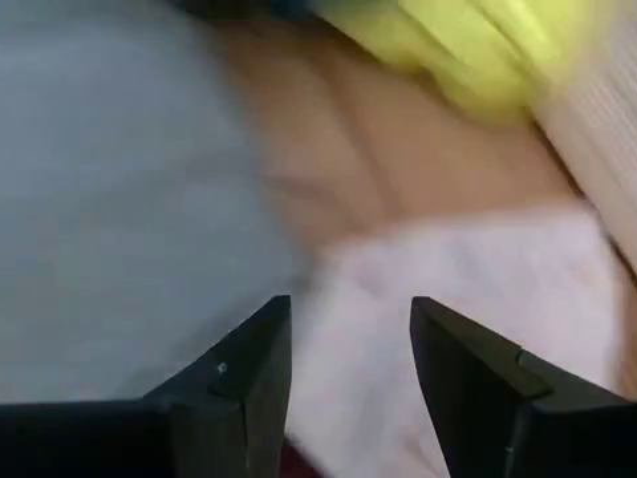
Question: In the left-right direction, how far is the grey garment seen at (63, 199) from the fingers, in cm? Digits only. Positive means right.
Answer: -9.5

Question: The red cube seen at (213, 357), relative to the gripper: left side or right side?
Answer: not found

